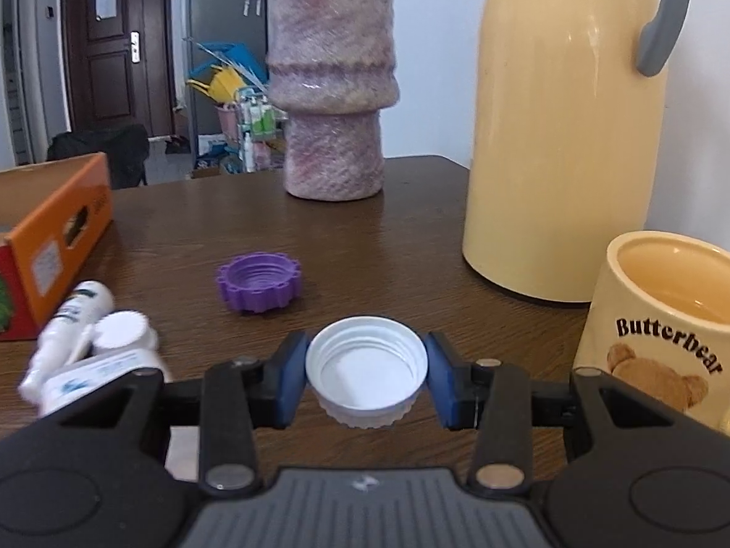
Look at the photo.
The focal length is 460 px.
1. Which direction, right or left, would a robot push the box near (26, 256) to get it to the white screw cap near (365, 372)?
right
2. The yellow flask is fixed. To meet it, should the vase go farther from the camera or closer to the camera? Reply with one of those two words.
closer
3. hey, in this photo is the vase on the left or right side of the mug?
left
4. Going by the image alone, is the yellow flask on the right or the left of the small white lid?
right
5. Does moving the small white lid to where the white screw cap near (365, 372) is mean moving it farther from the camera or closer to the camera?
closer
